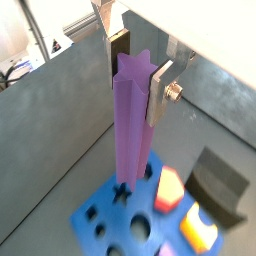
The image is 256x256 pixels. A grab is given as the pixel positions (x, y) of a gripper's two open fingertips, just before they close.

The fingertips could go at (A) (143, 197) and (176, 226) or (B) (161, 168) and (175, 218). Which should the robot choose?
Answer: B

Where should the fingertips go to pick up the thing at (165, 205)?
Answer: [[152, 180], [183, 207]]

